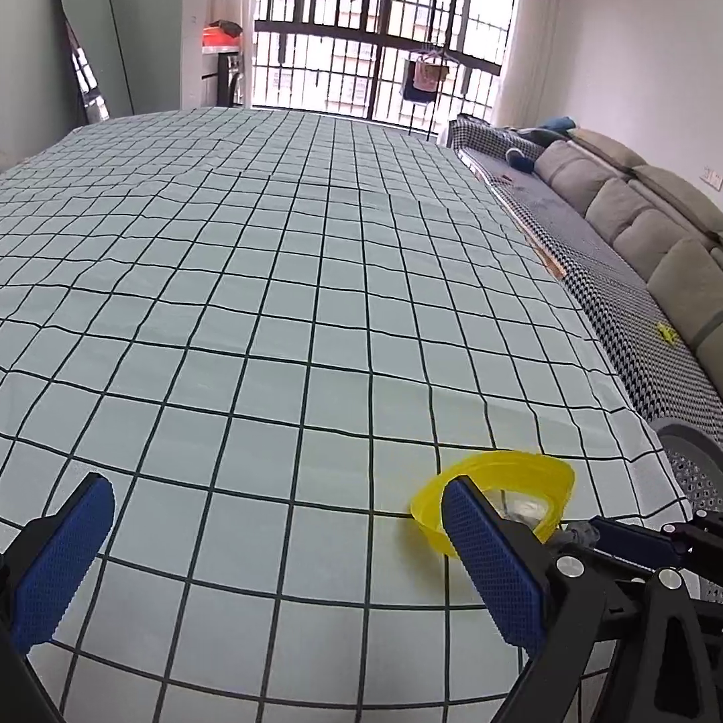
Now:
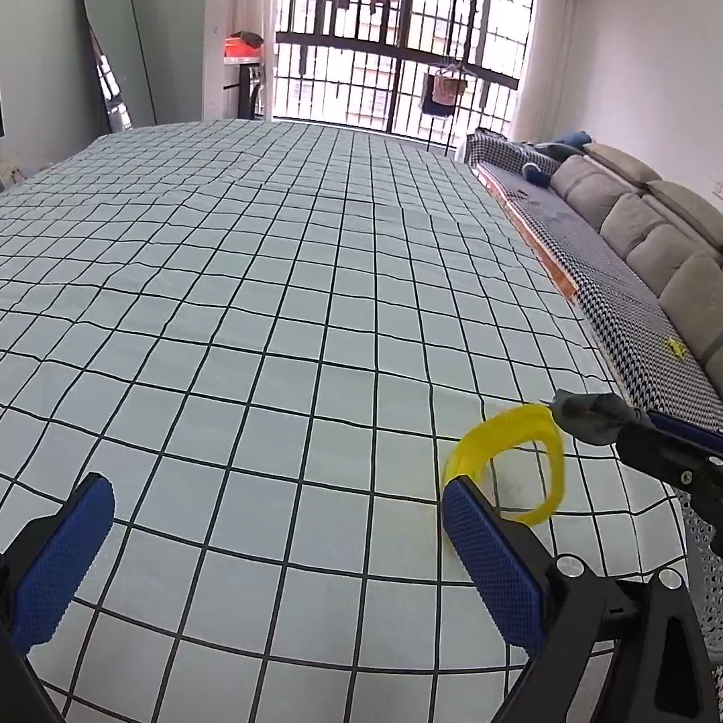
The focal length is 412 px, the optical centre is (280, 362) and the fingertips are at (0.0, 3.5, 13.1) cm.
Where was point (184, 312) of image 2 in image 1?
[158, 312]
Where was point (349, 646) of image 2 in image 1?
[353, 678]
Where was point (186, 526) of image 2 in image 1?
[167, 559]
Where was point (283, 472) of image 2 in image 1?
[272, 492]
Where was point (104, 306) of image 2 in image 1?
[73, 307]
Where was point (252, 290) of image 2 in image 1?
[232, 285]
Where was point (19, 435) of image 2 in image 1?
out of view
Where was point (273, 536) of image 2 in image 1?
[265, 564]
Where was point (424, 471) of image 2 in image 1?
[426, 483]
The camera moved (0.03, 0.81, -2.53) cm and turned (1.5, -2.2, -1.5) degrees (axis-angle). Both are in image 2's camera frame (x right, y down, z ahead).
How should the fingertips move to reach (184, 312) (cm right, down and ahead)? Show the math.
In image 1: (158, 312)
Lens distortion: small
With the camera's turn undone = (158, 312) rotated by (-1.5, 2.2, 1.5) degrees = (177, 320)
Shift in y = 320 − 312 = 8 px, too small to triangulate
Depth by eye ≈ 31.4 cm
Right of the camera ≈ -7.5 cm
Down from the camera ≈ -3.8 cm
From the fingertips = (right, down, depth) − fingertips = (-7.5, -3.8, 31.4) − (0.0, 3.5, 13.1) = (-7.5, -7.3, 18.3) cm
Between the fingers? no
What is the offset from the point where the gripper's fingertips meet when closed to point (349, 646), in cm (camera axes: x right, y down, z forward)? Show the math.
In image 1: (353, 678)
Lens distortion: too large to triangulate
Depth by eye ≈ 14.8 cm
Right of the camera ≈ 3.1 cm
Down from the camera ≈ 12.6 cm
From the fingertips = (right, down, depth) − fingertips = (3.1, 12.6, 14.8) − (0.0, 3.5, 13.1) = (3.1, 9.1, 1.7) cm
Between the fingers? no
